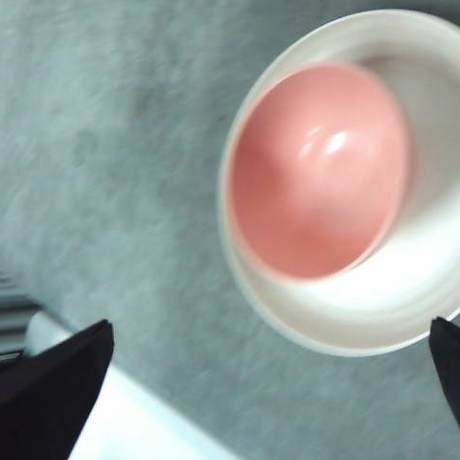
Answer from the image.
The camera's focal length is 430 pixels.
> How far off are the gripper fingertips from the bowl at (319,158)?
Right now, the bowl at (319,158) is 19.3 centimetres from the gripper tips.
> whats the distance gripper tips -> the white plate at (448,243)
The white plate at (448,243) lies roughly 16.0 centimetres from the fingertips.
